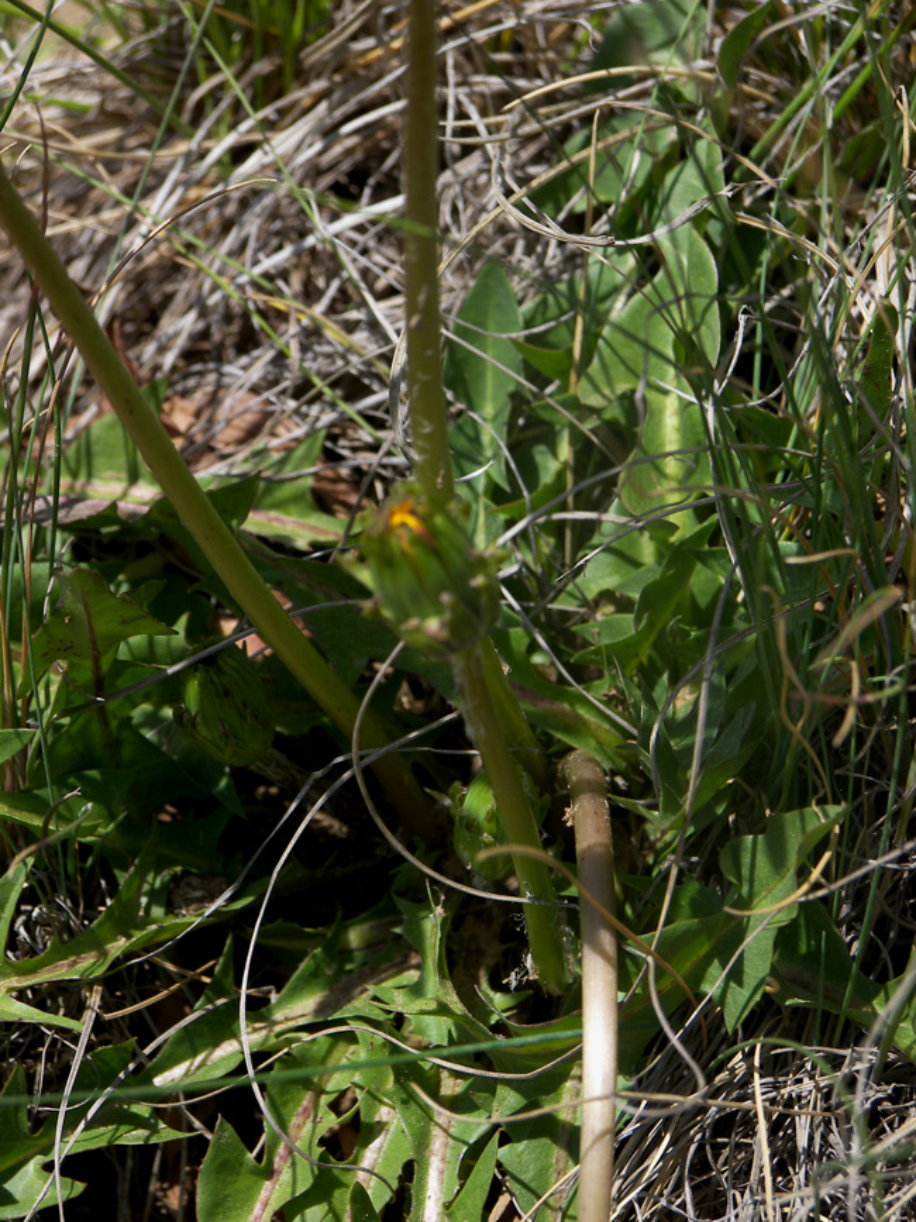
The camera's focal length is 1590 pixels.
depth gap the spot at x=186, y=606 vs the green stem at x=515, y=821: 2.5 inches
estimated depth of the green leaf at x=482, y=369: 9.8 inches
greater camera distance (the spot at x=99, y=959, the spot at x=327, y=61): the spot at x=327, y=61
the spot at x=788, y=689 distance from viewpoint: 7.3 inches
